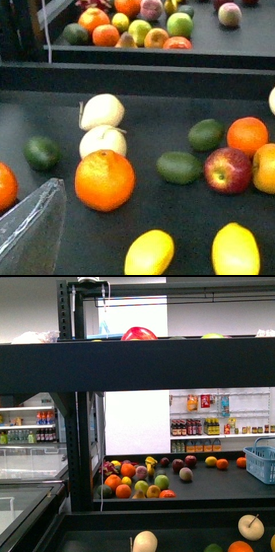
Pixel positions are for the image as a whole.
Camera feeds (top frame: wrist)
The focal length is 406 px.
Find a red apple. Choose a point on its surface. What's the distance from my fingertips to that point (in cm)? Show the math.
Where the fingertips would meet: pixel (225, 195), depth ≈ 10.0 cm
Red apple: pixel (226, 168), depth ≈ 66.9 cm
Ahead = object depth - fingertip depth = 66.9 - 10.0 = 56.9 cm
Right of the fingertips ≈ 4.6 cm
Down from the fingertips ≈ 8.4 cm
Distance = sqrt(ahead^2 + right^2 + down^2) = sqrt(56.9^2 + 4.6^2 + 8.4^2) = 57.7 cm
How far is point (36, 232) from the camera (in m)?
0.084
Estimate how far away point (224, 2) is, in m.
1.516
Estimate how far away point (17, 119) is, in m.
0.906
